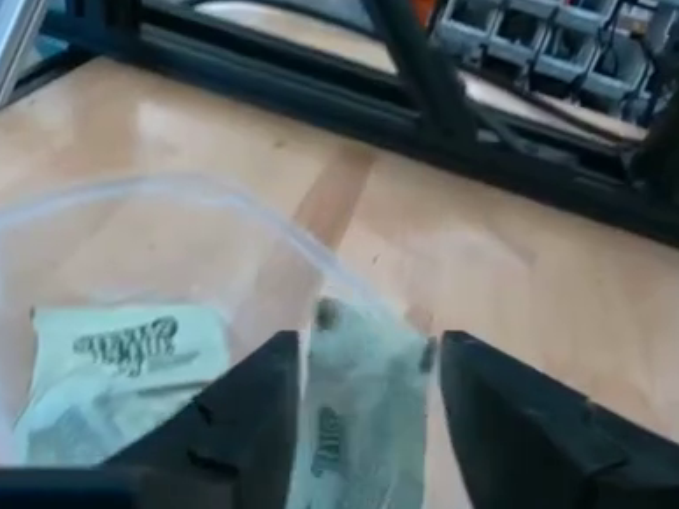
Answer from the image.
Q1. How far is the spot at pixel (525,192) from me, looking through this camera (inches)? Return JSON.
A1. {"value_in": 12.9}

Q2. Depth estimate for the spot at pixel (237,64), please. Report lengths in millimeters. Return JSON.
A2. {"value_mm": 339}

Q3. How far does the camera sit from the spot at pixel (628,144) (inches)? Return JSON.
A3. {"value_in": 14.2}

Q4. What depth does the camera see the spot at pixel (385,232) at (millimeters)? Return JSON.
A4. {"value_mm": 271}

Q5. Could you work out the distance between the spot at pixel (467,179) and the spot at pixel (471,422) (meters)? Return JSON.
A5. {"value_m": 0.257}

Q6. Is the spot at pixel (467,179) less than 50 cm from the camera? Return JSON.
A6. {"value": true}

